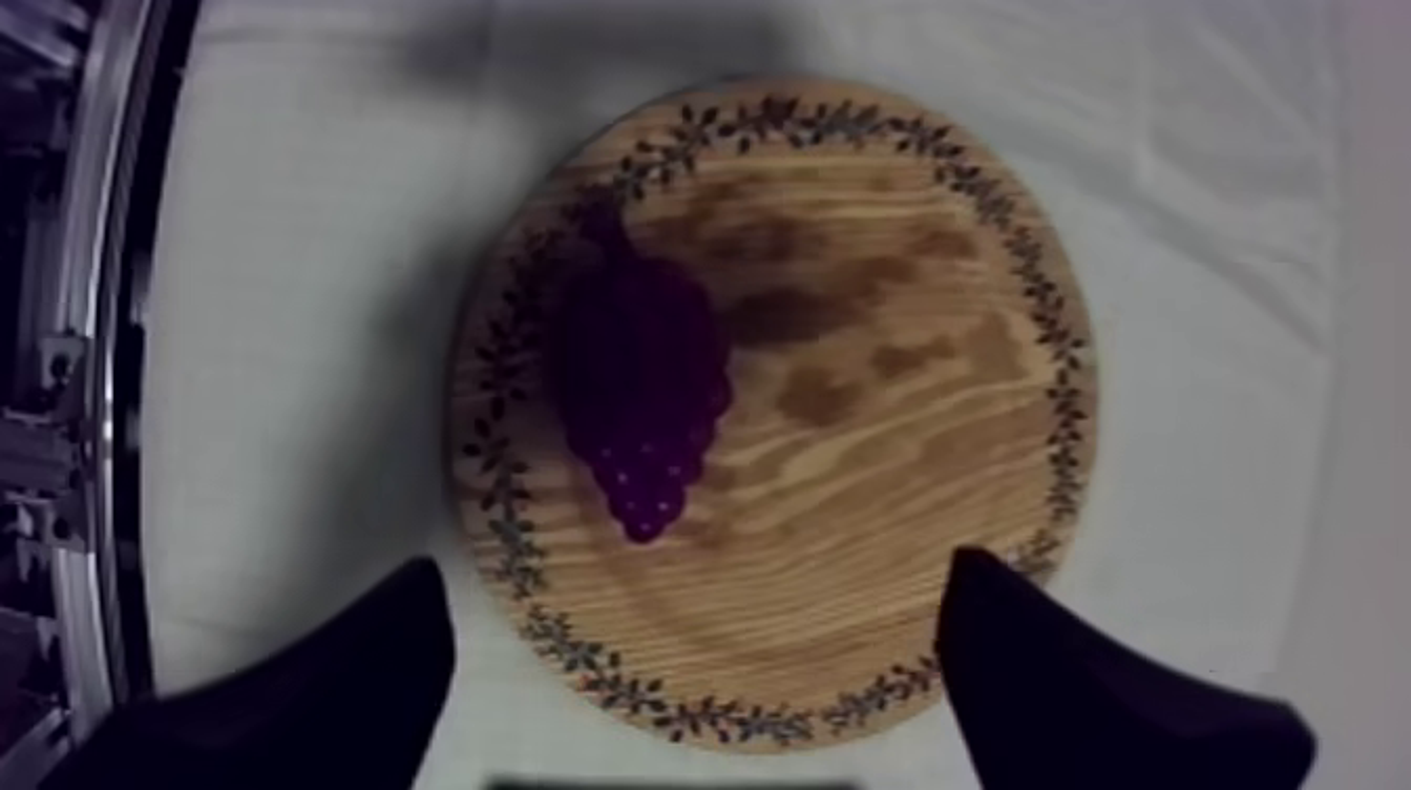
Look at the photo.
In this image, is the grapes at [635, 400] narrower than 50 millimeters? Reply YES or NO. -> NO
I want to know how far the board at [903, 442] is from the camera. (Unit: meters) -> 0.362 meters
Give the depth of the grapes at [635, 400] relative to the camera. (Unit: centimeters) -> 28.6 centimeters
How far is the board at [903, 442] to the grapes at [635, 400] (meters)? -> 0.136 meters
